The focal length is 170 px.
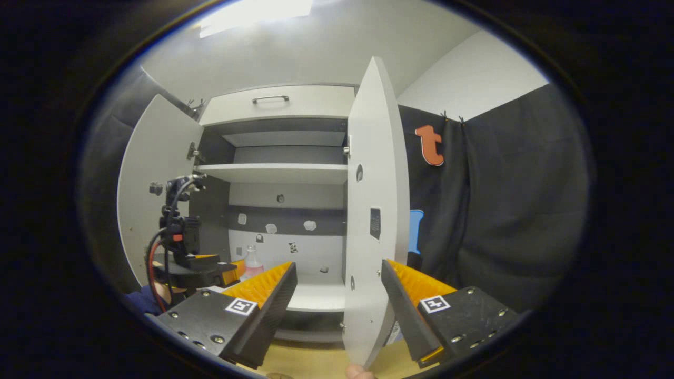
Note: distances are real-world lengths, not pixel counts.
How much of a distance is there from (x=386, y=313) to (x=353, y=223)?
0.228 metres

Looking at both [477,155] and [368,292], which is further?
[477,155]

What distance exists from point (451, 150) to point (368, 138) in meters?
0.845

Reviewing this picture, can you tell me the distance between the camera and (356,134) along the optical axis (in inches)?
13.30

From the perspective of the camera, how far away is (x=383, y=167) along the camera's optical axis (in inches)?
7.55

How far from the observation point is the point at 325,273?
662 mm

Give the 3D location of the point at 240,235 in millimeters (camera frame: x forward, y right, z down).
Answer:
(647, -436, 214)

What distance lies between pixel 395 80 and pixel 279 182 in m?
2.000

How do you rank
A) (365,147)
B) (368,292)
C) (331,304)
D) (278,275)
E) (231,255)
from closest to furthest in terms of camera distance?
(278,275) < (368,292) < (365,147) < (331,304) < (231,255)

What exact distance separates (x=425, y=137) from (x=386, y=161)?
835mm

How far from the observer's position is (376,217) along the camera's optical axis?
21.1cm

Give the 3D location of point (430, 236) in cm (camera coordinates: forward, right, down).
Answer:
(75.0, 47.6, 24.8)

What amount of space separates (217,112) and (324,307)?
31.09 inches

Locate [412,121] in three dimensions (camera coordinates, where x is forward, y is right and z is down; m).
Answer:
(0.843, 0.437, -0.483)

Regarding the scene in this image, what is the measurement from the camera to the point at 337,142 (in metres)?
0.652

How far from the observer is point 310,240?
26.79 inches

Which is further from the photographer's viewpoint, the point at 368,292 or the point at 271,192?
the point at 271,192

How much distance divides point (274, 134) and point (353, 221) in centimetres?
46.0

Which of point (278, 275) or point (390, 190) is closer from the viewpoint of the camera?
point (278, 275)

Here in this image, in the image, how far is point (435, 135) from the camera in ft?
2.707

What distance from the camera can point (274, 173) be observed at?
48.7 centimetres

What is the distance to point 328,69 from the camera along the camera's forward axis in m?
1.328

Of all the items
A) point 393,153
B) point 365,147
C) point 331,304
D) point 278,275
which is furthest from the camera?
point 331,304
